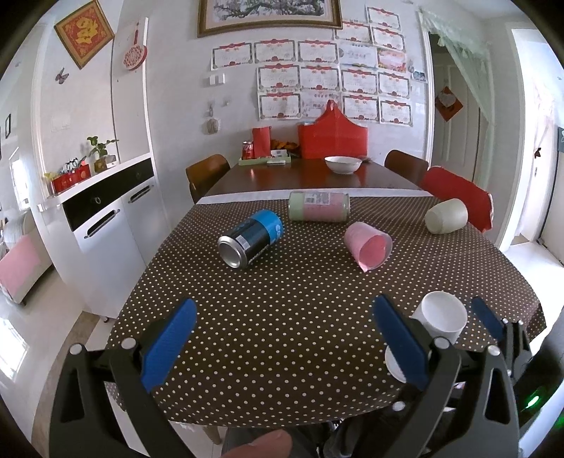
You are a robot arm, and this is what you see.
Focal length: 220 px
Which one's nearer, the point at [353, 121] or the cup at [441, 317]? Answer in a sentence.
Of the two, the point at [353, 121] and the cup at [441, 317], the one nearest the camera is the cup at [441, 317].
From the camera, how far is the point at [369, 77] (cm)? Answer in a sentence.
Relative to the camera, the point at [369, 77] sits at a depth of 109.8 centimetres.
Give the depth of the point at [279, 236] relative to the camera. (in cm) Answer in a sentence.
Looking through the camera, the point at [279, 236] is about 40.9 centimetres away.
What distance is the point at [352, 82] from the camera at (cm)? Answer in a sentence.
The point at [352, 82] has a depth from the camera of 113.4 centimetres.
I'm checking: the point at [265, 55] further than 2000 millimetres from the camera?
No
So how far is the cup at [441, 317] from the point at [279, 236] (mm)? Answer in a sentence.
A straight line from the cup at [441, 317] to the point at [279, 236] would be 310 millimetres long.
